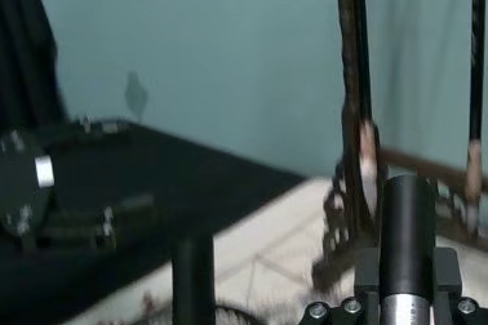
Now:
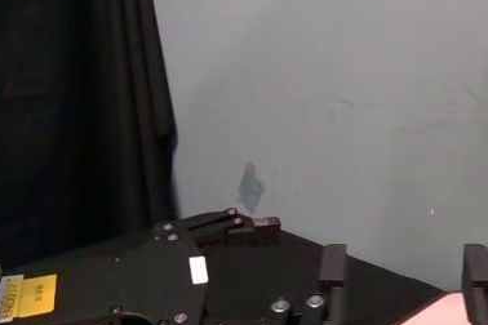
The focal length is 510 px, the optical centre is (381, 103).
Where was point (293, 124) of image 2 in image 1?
[169, 31]
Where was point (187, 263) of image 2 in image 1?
[37, 165]
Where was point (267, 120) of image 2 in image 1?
[144, 28]
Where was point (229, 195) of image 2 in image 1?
[116, 101]
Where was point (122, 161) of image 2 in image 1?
out of view
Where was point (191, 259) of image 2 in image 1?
[40, 162]
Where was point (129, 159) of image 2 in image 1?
[4, 70]
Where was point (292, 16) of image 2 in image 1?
out of view
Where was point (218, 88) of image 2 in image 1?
out of view
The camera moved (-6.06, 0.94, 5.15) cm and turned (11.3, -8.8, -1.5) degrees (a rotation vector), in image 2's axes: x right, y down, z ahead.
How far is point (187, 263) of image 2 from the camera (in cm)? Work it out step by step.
Match in image 1: (37, 165)
Lens distortion: too large to triangulate
Depth by eye ≈ 28.0 cm
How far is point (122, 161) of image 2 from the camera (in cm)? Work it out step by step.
Match in image 1: out of view, so can't triangulate
Depth by eye ≈ 86.7 cm
